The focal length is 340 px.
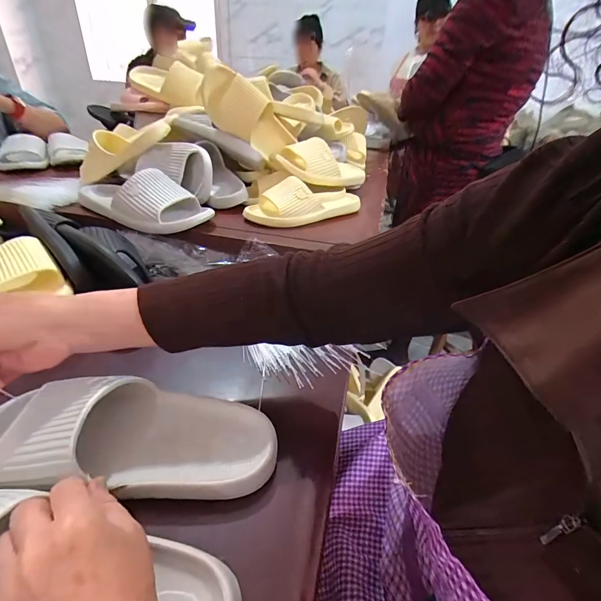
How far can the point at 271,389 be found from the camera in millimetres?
413

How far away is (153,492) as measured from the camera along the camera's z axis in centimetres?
29.3

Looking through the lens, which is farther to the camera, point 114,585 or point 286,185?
point 286,185

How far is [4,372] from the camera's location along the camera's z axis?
31.7 cm

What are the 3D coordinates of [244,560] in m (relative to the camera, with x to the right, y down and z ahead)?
(-0.045, 0.209, 0.277)

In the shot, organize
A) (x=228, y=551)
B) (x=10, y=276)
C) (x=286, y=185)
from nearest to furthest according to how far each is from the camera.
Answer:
(x=228, y=551) < (x=10, y=276) < (x=286, y=185)

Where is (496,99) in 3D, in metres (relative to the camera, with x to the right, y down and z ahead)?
(0.552, -0.566, 0.969)

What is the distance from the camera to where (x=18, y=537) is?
213 mm

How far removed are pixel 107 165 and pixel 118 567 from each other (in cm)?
77.4

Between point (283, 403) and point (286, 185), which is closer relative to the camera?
point (283, 403)

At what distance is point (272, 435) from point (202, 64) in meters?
1.306

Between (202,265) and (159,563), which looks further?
(202,265)

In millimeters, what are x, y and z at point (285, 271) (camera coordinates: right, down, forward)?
(-14, -27, 328)

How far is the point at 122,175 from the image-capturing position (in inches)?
30.26

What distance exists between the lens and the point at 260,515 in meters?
0.300

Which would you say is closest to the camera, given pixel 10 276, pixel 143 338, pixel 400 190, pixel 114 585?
pixel 114 585

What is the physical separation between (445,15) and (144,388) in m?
2.251

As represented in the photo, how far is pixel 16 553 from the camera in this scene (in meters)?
0.209

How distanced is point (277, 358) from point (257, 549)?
0.210 m

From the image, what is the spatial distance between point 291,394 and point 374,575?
0.244 m

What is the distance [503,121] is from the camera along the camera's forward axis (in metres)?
1.067

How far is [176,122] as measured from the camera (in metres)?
0.727

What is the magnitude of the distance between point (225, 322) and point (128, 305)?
0.291 feet
